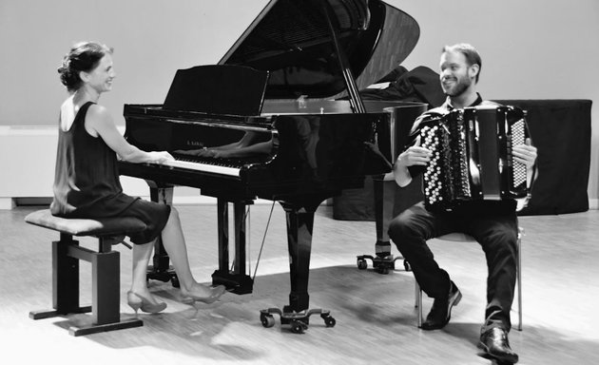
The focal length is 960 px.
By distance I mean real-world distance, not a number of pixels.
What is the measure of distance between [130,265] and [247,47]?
156 centimetres

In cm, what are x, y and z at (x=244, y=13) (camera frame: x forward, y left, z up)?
(828, 47, 146)

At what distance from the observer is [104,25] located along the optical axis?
8.05 m

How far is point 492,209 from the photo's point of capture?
4.01m

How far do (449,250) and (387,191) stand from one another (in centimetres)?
89

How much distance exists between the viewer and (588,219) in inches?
297

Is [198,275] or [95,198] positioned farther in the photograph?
[198,275]

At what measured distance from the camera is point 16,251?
6.02m

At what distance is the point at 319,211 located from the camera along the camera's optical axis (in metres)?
7.86

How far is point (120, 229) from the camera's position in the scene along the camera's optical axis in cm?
396

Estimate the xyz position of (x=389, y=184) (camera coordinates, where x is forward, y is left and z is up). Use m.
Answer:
(5.38, -0.51, -0.01)

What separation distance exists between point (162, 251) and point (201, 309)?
2.09 ft

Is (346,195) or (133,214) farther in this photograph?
(346,195)

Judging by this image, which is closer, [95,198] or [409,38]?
[95,198]

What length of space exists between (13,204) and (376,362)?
16.5 ft

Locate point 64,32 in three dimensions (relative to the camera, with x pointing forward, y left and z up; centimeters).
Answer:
(801, 197, 125)

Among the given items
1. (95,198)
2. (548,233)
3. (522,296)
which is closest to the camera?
(95,198)

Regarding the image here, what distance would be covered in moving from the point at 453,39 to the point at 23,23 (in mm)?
3677

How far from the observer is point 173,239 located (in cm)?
429

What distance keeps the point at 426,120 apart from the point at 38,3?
4.98 meters

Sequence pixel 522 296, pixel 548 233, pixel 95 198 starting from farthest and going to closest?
pixel 548 233
pixel 522 296
pixel 95 198

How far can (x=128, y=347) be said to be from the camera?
383 centimetres

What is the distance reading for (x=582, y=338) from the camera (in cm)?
399
